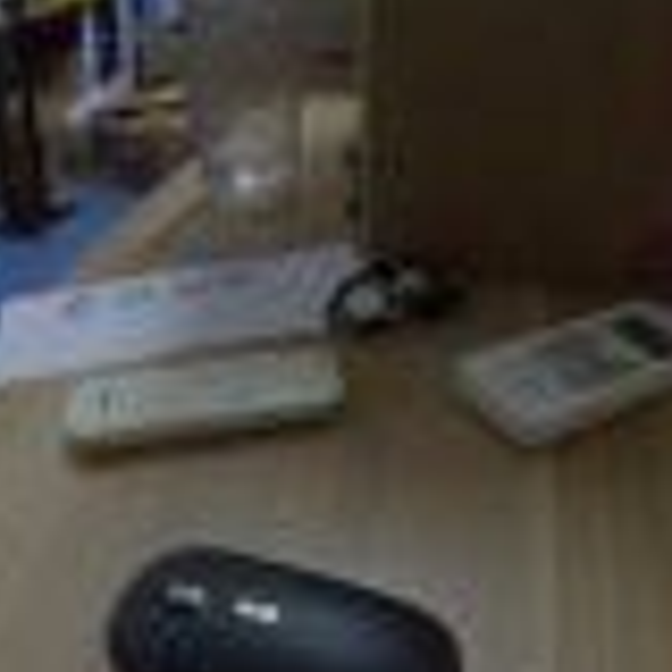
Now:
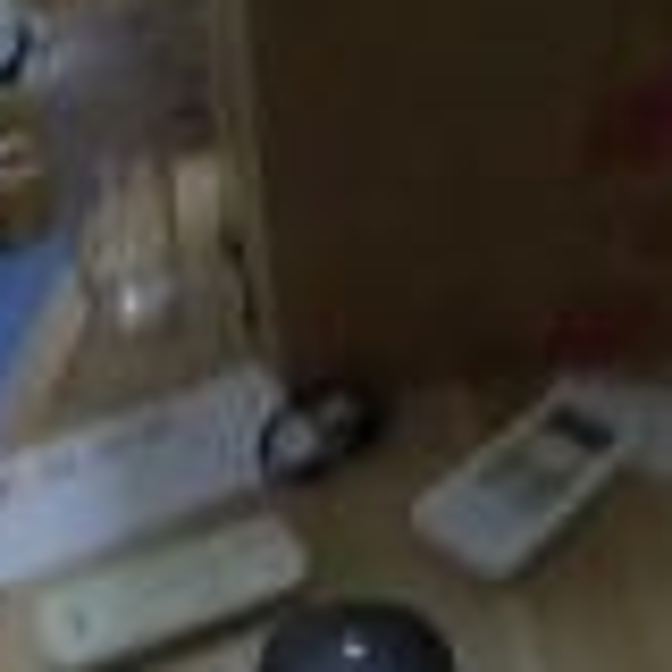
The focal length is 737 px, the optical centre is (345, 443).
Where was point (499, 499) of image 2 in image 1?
[548, 371]
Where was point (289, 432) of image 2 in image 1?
[361, 293]
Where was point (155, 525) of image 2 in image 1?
[210, 348]
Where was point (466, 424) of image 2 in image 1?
[537, 321]
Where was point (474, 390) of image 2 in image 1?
[554, 298]
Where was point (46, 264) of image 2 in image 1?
hidden
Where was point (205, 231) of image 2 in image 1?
[332, 147]
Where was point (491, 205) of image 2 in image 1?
[585, 109]
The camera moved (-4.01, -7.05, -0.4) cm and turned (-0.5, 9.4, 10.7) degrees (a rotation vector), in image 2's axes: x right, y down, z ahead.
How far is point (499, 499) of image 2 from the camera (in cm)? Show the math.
Same point in image 1: (548, 371)
Lens distortion: small
Without the rotation = (548, 371) rotated by (0.5, -9.4, -10.7) degrees = (406, 342)
Disparity in y = 342 − 499 = -157 px
Pixels from centre = 342 − 443 = -101 px
Depth = (focal length × move down − pixels from centre × move ahead) / disparity = (737 × (-7.05) − (-101) × (-0.4)) / (-157) = (-5195.85 − 40.4) / (-157) = -5236.25 / (-157) = 33.4 cm
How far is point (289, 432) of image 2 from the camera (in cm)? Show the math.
Same point in image 1: (361, 293)
Lens distortion: small
Without the rotation = (361, 293) rotated by (0.5, -9.4, -10.7) degrees = (211, 295)
Disparity in y = 295 − 432 = -137 px
Pixels from centre = 295 − 443 = -148 px
Depth = (focal length × move down − pixels from centre × move ahead) / disparity = (737 × (-7.05) − (-148) × (-0.4)) / (-137) = (-5195.85 − 59.2) / (-137) = -5255.05 / (-137) = 38.4 cm
